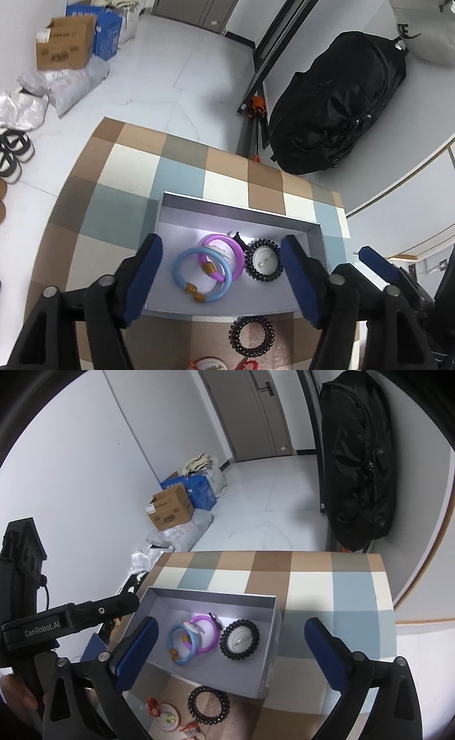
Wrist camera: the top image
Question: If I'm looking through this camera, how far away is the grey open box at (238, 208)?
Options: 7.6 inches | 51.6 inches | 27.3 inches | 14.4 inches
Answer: 7.6 inches

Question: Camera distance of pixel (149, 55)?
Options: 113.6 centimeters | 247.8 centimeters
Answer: 113.6 centimeters

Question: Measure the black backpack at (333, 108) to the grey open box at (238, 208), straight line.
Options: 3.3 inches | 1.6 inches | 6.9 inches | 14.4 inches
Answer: 14.4 inches

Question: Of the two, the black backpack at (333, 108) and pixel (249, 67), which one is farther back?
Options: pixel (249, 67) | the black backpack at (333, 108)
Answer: pixel (249, 67)

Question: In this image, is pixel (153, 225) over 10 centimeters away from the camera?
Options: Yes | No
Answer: Yes

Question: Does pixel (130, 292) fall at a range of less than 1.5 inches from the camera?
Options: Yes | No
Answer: No

